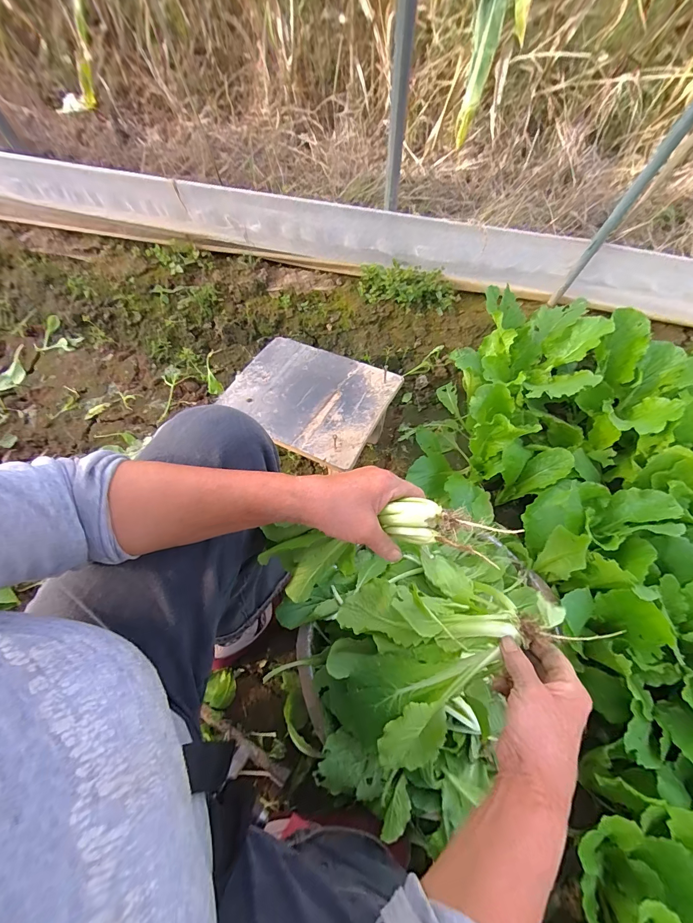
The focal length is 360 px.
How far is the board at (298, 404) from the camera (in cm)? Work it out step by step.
Opposite edges: (237, 374), (376, 442)
True size ≈ 30.0 cm
Apparent size = √((376 − 237)² + (442 − 374)²) = 155 px
Distance from the camera = focal length × true size ÷ apparent size = 360 × 30.0 ÷ 155 = 69.7 cm
